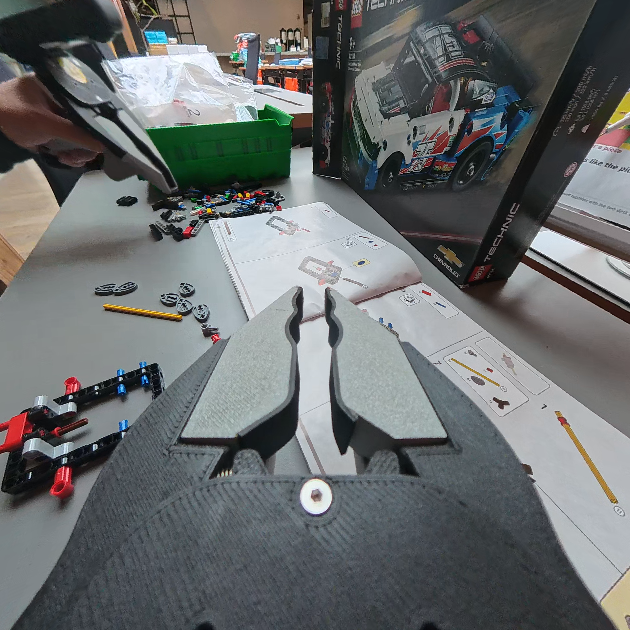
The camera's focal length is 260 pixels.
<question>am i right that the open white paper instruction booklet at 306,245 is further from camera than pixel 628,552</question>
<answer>yep</answer>
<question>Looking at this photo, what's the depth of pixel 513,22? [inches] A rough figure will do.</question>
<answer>8in</answer>
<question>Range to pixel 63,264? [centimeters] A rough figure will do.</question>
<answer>33cm</answer>
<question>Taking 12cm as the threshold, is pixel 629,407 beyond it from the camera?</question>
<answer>yep</answer>
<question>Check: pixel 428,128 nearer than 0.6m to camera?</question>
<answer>yep</answer>
